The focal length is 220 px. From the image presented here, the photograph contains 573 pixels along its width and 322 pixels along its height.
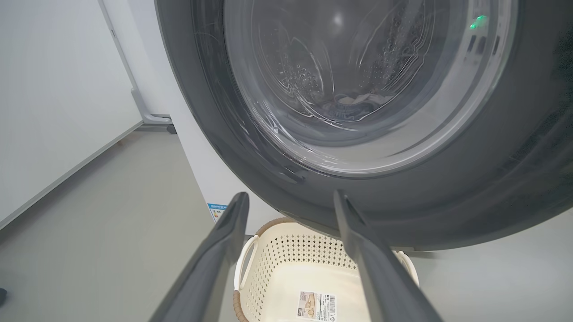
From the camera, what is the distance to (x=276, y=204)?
0.365 m

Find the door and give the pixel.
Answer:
(290, 197)

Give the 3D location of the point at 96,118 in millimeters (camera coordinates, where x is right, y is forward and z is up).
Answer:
(-766, 849, 220)

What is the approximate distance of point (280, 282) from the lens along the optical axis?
0.502 meters

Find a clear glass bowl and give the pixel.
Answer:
(358, 81)

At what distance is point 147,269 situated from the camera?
541mm

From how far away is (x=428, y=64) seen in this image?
0.301m

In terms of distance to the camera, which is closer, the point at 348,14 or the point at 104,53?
the point at 348,14

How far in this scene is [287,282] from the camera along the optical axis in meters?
0.500

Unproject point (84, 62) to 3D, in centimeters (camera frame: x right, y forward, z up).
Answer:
(-77.9, 79.8, 42.8)

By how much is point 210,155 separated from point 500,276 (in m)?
0.711

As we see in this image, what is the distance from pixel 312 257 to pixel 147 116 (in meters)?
1.079

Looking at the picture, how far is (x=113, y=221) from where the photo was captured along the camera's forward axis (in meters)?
0.657

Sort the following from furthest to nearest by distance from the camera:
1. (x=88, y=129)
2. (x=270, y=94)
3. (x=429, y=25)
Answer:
(x=88, y=129) > (x=270, y=94) > (x=429, y=25)

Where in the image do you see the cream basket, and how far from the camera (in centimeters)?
(287, 268), 52.4 centimeters

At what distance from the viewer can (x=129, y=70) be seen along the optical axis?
3.273 ft

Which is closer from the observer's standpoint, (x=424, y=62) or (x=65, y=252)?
(x=424, y=62)

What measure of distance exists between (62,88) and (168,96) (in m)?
0.707

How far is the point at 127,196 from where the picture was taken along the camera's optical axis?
28.96 inches

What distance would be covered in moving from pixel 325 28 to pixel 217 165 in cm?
31.2
